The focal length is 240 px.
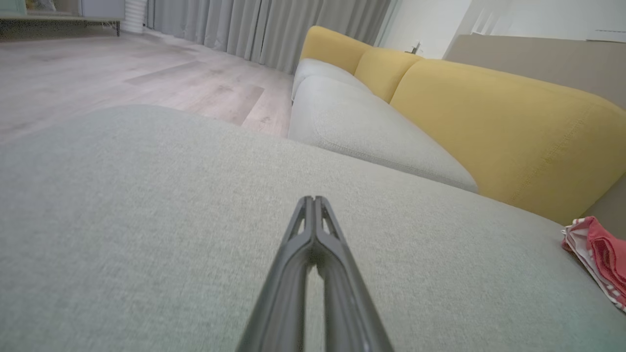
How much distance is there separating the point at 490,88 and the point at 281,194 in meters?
0.956

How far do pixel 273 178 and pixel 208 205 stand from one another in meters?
0.087

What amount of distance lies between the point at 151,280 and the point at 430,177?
0.675 m

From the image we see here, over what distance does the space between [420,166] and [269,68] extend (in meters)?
3.101

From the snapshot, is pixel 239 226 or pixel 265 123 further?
pixel 265 123

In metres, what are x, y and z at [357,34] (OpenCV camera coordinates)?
(0.607, -2.059, 3.203)

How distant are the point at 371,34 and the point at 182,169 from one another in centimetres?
373.7

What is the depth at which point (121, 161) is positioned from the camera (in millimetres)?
235

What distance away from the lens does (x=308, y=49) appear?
255.2 centimetres

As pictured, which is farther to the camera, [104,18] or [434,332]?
[104,18]

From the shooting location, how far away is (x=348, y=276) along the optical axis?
66 millimetres

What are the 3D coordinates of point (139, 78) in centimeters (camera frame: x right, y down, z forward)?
(-108.1, -67.4, 145.3)

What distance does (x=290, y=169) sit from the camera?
315mm

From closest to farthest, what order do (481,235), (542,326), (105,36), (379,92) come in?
(542,326)
(481,235)
(379,92)
(105,36)

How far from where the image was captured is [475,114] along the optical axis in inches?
33.75

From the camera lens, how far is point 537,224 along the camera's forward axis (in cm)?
45.8

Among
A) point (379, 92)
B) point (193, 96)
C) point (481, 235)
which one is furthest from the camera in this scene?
point (379, 92)

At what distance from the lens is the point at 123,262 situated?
15.4cm

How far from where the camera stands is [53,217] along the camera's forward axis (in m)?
0.164

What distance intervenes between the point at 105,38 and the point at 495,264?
2976 mm

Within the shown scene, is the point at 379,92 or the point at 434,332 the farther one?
the point at 379,92

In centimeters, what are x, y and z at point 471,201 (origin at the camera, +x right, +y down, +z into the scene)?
(29.1, 2.8, 43.0)

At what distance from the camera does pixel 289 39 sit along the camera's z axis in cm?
317.8
